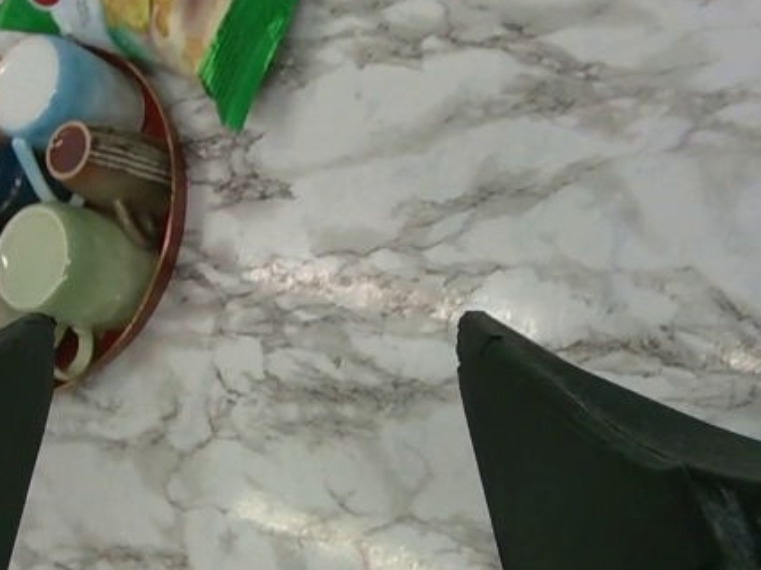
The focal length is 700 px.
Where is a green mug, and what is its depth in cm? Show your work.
Position in the image: (68, 263)
Edge pixels: (57, 320), (89, 210)
Span in pixels = √((89 - 57)² + (320 - 210)²) = 115 px
Actual span ≈ 7.8 cm
Depth = focal length · actual span / span in pixels = 700 · 7.8 / 115 = 47.5 cm
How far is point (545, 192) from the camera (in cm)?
40.8
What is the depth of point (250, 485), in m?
0.465
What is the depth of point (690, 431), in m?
0.082
